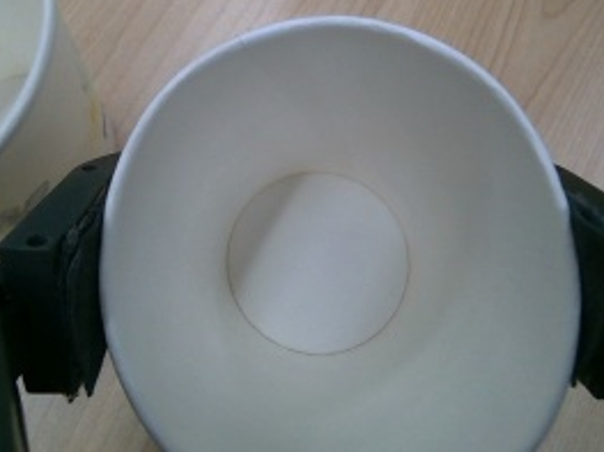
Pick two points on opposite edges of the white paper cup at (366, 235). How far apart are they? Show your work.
True size ~ 6.8 cm
Edge pixels: (104, 235), (568, 235)
Apparent size = 568 - 104 = 464 px
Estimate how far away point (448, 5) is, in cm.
17.7
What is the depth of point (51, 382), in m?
0.070
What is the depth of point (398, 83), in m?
0.085
